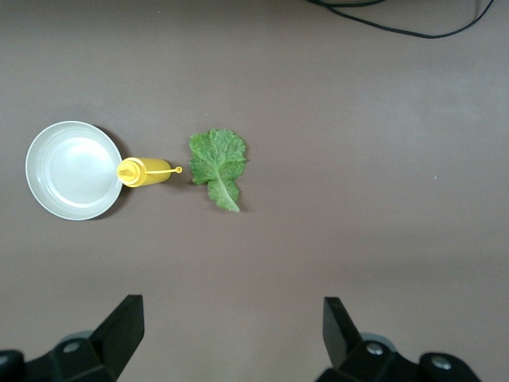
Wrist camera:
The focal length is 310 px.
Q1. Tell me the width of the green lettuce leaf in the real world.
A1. Around 105 mm

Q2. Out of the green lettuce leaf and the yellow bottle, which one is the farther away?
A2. The green lettuce leaf

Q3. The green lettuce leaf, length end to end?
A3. Around 149 mm

